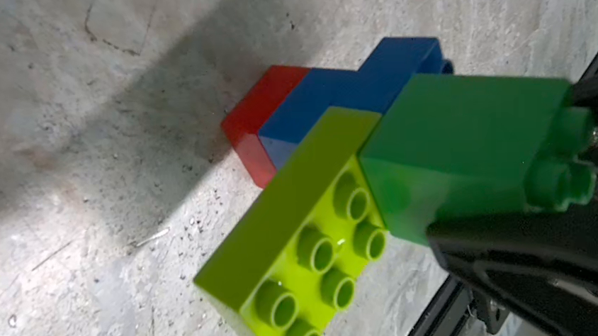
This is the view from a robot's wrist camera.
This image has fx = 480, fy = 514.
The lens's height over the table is 5.3 inches.
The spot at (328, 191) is 2.3 inches above the table.
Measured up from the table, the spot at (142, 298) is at 0.0 inches.
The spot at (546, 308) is 4.0 inches above the table.
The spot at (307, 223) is 2.2 inches above the table.
